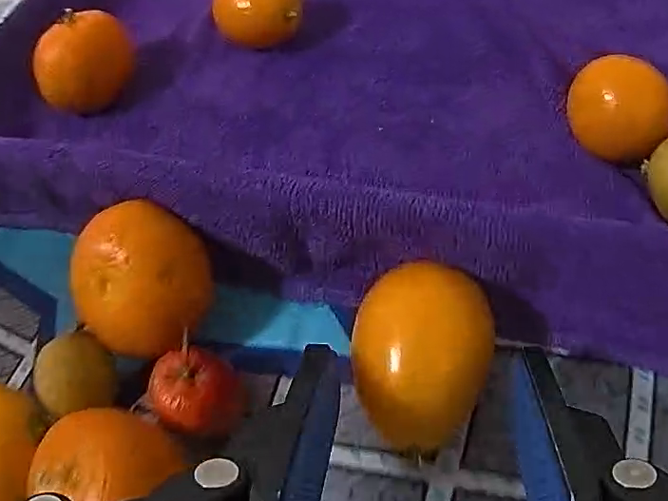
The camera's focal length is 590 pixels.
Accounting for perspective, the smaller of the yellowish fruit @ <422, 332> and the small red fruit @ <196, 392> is the small red fruit.
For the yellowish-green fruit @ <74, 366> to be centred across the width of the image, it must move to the right.
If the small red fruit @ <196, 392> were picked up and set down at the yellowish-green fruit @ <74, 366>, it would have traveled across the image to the left.
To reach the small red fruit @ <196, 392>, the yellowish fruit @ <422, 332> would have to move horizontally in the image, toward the left.
